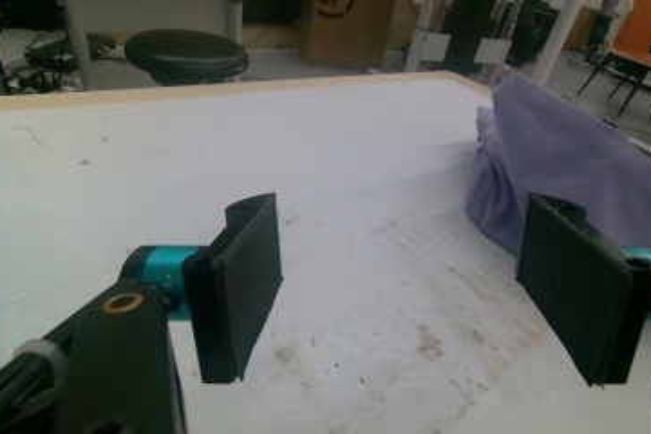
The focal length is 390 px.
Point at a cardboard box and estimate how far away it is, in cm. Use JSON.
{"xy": [344, 24], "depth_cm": 240.8}
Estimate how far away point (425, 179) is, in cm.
34.9
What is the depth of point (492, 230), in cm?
29.8
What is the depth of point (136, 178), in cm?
27.0
